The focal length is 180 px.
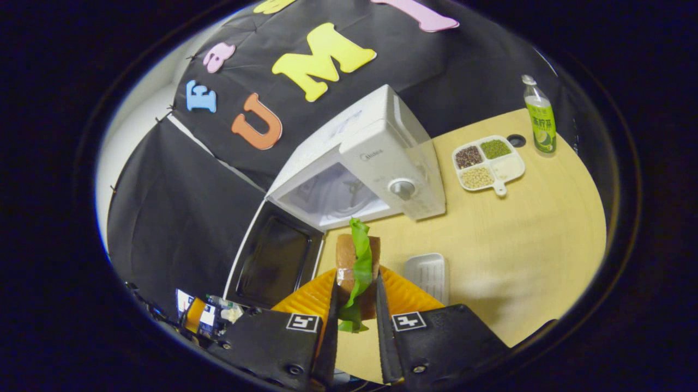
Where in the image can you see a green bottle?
[540,117]

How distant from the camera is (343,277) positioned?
118 millimetres

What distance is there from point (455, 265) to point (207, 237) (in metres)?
1.424

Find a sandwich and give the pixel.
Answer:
(355, 267)

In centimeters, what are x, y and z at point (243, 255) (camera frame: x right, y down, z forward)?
(-26.6, 15.5, 35.4)

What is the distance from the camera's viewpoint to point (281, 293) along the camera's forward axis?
0.371 m

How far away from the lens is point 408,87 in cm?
45.1

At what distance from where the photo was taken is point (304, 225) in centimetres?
51.8

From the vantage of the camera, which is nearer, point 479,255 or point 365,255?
point 365,255

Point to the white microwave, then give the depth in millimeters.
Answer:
(376, 163), 237 millimeters

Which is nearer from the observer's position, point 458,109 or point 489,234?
point 489,234

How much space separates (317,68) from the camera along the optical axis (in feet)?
1.519

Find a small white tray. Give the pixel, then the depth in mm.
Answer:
(428, 275), 251 mm

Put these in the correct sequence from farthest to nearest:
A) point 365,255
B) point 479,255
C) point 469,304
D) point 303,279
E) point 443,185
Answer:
point 303,279 > point 443,185 > point 479,255 > point 469,304 > point 365,255

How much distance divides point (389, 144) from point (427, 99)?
1.504 ft

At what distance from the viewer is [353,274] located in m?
0.113

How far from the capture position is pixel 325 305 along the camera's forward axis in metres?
0.084

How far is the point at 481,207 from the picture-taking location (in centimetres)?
26.5

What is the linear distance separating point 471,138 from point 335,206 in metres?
0.466

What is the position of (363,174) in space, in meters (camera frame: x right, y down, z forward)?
(0.018, -0.043, 0.262)

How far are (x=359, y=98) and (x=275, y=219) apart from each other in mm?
549
